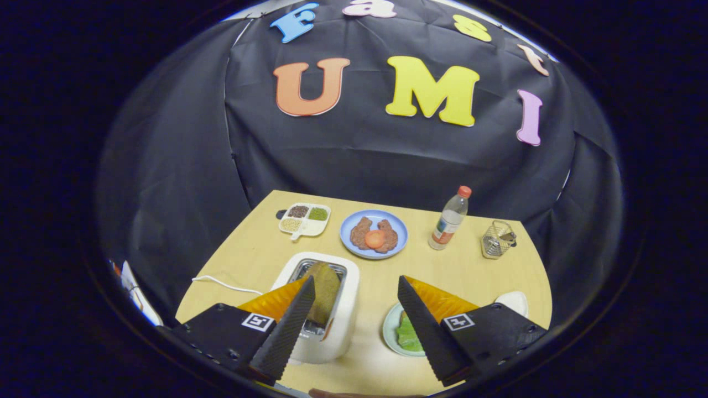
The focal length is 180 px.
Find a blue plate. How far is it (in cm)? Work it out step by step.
Pixel: (374, 214)
Edge pixels: (340, 234), (407, 234)
Apparent size = 407 - 340 = 67 px
Real size ≈ 19.8 cm
Depth = focal length * real size / apparent size = 180 * 19.8 / 67 = 53.2 cm
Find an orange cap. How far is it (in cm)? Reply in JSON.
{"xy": [463, 191], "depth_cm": 36.4}
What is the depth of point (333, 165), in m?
0.711
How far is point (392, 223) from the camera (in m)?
0.556
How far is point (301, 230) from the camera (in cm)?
50.2
